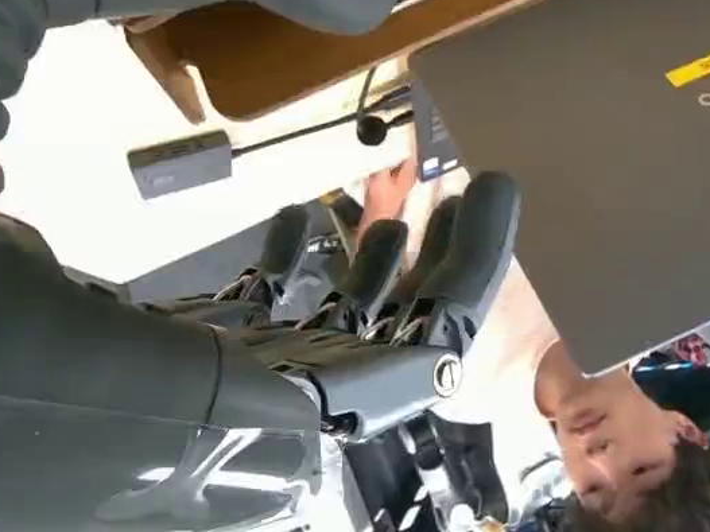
If the sensor were knocked straight sideways toward the closer of the photo's left and right edges, which edge would it head for, left or right?
Left
Which way should the sensor be pushed to move it toward the middle of the photo, right or left?
Right
